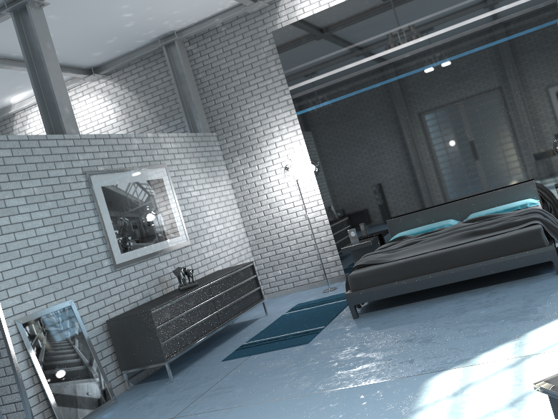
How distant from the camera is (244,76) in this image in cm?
885

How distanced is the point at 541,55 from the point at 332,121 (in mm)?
2647

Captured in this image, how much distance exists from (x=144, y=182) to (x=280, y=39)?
9.20 feet

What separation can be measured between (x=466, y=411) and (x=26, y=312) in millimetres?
3627

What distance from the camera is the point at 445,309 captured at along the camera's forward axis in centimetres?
532

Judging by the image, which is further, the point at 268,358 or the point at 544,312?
the point at 268,358

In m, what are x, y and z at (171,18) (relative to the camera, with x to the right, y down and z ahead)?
(-1.41, -2.51, 8.31)

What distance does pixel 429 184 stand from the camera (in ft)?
26.0

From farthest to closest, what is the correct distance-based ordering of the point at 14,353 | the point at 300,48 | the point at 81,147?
the point at 300,48, the point at 81,147, the point at 14,353

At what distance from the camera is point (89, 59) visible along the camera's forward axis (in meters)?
9.04

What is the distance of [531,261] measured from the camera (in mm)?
5353

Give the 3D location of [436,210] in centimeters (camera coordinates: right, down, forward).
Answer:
(195, 2, 778)

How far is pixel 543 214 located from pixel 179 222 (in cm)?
403

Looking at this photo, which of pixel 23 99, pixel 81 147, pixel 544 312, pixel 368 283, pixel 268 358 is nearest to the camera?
pixel 544 312

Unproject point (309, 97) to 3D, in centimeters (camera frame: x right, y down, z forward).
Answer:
(40, -148, 838)

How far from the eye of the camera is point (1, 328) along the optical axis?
498cm

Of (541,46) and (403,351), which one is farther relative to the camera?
(541,46)

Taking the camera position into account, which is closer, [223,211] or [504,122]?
[504,122]

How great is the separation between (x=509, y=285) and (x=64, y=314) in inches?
152

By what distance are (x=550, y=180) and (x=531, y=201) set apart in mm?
643

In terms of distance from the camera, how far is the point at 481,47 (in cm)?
750

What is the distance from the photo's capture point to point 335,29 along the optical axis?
320 inches

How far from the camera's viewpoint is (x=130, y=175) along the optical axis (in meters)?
6.95
